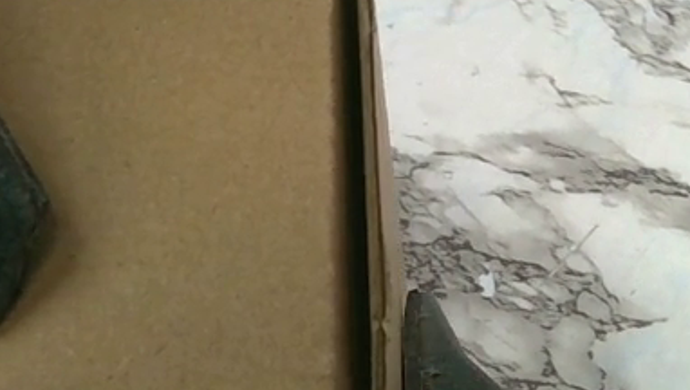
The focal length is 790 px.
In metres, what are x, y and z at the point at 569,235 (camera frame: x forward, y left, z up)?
(0.266, -0.078, -0.014)

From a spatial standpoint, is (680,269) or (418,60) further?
(418,60)

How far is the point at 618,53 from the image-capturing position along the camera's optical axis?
305mm

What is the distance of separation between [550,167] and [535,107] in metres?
0.03

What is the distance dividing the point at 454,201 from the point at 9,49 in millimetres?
213

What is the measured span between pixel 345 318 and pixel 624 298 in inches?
8.22

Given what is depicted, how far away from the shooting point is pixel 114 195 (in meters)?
0.07

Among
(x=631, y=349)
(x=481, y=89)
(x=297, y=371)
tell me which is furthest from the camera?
(x=481, y=89)

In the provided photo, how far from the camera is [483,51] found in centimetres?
31.5

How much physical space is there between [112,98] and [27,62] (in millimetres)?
11

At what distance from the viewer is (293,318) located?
0.202ft

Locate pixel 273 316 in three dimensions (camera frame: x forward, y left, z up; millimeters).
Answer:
(62, 5, -10)

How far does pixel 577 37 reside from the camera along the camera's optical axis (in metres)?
0.31

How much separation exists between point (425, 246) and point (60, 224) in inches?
8.28

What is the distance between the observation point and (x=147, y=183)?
2.69 inches

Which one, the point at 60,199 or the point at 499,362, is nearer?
the point at 60,199

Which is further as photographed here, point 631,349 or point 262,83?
point 631,349

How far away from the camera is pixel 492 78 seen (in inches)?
12.07

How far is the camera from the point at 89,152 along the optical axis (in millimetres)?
71

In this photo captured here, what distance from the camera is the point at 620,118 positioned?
288 mm

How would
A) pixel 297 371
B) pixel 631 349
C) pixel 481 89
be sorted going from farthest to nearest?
1. pixel 481 89
2. pixel 631 349
3. pixel 297 371

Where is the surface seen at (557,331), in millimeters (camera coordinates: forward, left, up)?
(248, -69, -44)
